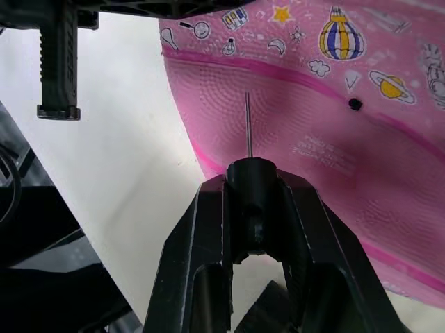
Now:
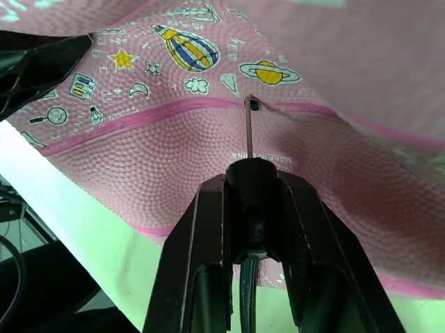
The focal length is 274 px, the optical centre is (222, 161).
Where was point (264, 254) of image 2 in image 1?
on the gripper
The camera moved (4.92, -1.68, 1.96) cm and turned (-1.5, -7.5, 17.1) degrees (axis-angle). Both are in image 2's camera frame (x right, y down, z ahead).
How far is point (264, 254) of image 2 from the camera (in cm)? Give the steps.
Match in image 1: it moves with the camera, so can't triangulate
Depth ≈ 7.8 cm
